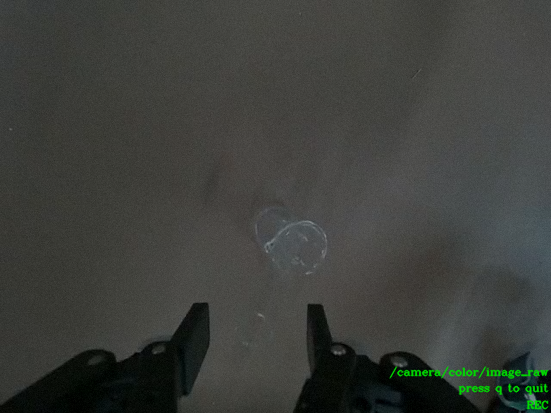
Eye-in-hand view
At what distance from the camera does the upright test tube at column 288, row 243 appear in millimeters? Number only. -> 323
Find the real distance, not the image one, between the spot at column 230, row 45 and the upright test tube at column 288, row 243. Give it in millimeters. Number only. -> 180
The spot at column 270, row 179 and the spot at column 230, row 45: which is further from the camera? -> spot at column 270, row 179
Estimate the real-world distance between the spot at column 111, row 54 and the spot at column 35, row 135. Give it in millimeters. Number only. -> 77
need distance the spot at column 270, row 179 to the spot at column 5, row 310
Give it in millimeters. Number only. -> 232
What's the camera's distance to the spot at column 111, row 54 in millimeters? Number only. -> 231
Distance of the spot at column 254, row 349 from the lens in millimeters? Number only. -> 346
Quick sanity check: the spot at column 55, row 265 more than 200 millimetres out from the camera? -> yes
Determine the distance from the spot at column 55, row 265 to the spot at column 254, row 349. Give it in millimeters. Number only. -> 201
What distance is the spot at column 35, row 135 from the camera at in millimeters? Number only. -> 229
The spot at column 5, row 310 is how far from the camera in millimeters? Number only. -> 254
